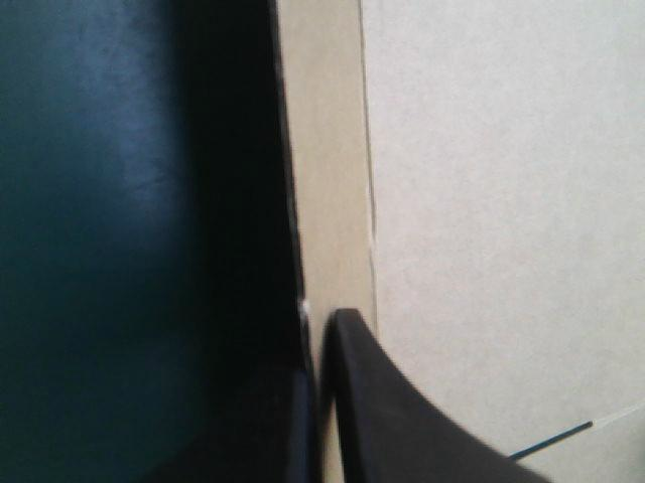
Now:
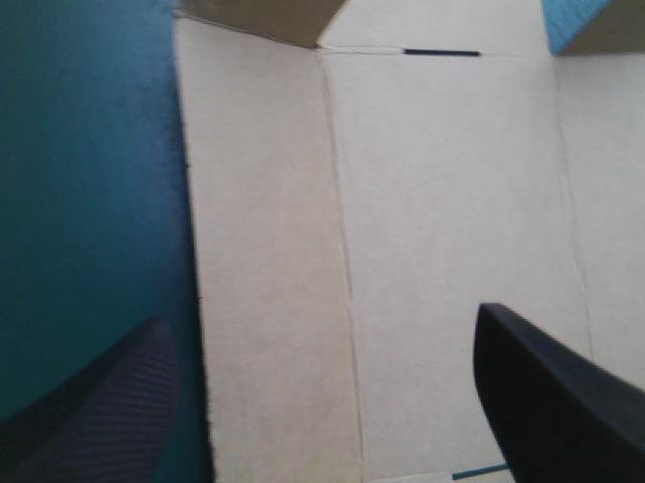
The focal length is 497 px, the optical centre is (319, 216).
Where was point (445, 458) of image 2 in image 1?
[506, 376]
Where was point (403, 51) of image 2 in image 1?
out of view
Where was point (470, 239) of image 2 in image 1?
[599, 69]
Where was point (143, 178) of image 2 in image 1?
out of view
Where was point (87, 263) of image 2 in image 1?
out of view
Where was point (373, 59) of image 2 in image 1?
out of view
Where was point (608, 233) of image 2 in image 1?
out of view
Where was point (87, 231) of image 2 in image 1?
out of view
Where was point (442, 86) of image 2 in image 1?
out of view
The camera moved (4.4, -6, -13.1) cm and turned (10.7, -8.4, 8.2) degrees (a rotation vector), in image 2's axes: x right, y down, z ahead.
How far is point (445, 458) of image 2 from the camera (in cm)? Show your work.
Match in image 1: (506, 376)
Lens distortion: small
Corrected for the turn = (506, 376) rotated by (-10.7, 8.4, -8.2) degrees = (647, 464)
Parallax in x = 647 - 445 = 202 px
Pixels from centre = 647 - 319 = 328 px
Depth = (focal length * move right - pixels from centre * move ahead) / parallax = (497 * 4.4 - 328 * (-13.1)) / 202 = (2186.8 - (-4296.8)) / 202 = 6483.6 / 202 = 32.1 cm
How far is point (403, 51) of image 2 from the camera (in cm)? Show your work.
Match in image 1: out of view, so can't triangulate
Estimated depth ≈ 34.6 cm
